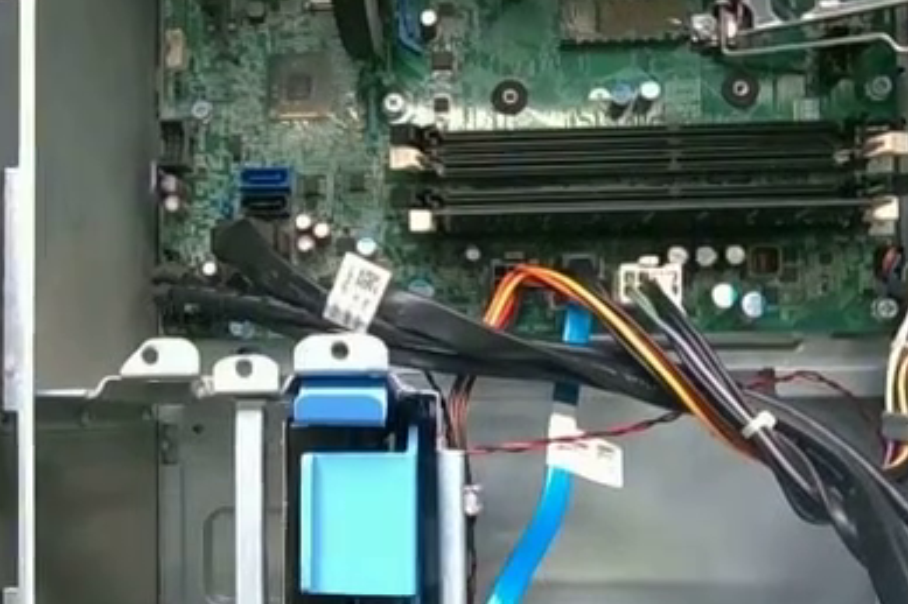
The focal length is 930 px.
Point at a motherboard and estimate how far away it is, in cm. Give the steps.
Pixel: (446, 66)
Endpoints: (162, 73), (897, 73)
Size in pixels = 897 − 162 = 735 px
True size ≈ 24.3 cm
Depth = focal length × true size ÷ size in pixels = 930 × 24.3 ÷ 735 = 30.7 cm
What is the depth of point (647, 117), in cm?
30.5
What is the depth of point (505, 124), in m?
0.310
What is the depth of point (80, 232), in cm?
25.0
